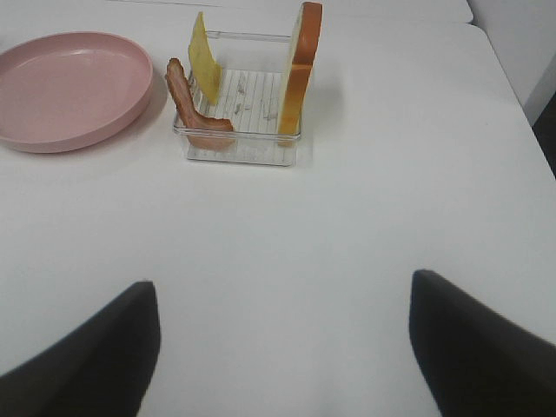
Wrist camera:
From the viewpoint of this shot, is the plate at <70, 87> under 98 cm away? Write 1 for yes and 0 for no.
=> 1
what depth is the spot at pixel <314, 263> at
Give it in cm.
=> Approx. 39.8 cm.
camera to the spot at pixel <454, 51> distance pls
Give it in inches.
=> Approx. 24.7 in.
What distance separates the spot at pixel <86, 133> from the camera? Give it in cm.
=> Approx. 45.8 cm.
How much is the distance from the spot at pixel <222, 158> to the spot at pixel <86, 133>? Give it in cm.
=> Approx. 14.3 cm.
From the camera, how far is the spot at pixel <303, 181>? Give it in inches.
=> Approx. 18.2 in.
